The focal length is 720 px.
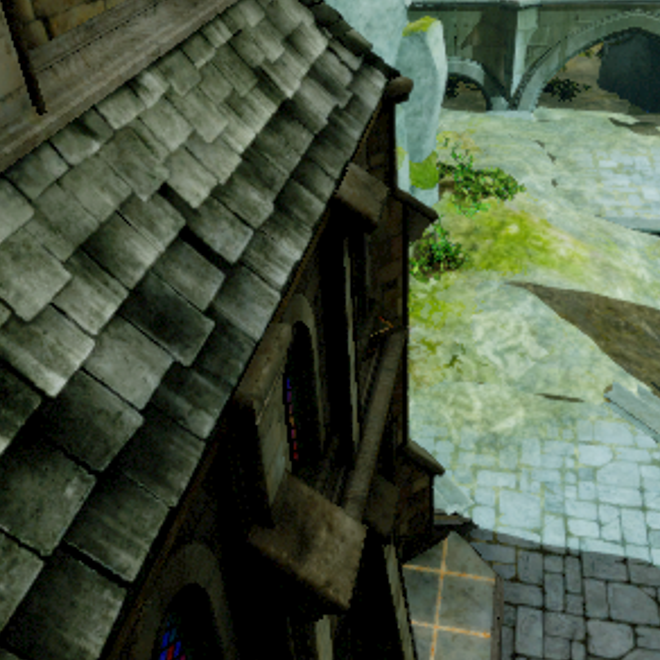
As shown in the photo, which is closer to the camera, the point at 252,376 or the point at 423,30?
the point at 252,376

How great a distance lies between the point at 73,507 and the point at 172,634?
1.99 meters

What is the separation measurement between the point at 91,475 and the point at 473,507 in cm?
1285

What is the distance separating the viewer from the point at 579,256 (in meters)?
21.9

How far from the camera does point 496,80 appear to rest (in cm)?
3137

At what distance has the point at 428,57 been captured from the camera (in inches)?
848

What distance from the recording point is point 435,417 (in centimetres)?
1726

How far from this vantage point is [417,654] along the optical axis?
1142 cm

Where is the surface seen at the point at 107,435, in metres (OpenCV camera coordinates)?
(-1.05, 0.49, 3.41)

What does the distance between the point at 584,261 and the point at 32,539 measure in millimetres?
20955

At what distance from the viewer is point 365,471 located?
27.2ft

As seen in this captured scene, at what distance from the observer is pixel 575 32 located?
1162 inches

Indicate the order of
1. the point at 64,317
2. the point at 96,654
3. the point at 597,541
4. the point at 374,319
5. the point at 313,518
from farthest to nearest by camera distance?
the point at 597,541 → the point at 374,319 → the point at 313,518 → the point at 64,317 → the point at 96,654

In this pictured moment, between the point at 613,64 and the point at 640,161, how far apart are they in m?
8.11

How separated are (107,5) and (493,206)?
64.5ft

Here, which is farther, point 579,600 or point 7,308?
point 579,600

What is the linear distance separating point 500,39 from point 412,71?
35.6 feet

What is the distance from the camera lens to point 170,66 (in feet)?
17.0

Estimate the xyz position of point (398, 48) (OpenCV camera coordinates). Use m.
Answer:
(2.06, -8.44, 21.45)

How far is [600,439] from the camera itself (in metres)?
16.4

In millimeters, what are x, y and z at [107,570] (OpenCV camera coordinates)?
(-943, 1015, 3079)

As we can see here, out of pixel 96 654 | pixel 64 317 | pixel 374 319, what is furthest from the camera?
pixel 374 319

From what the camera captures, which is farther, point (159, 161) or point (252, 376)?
point (159, 161)
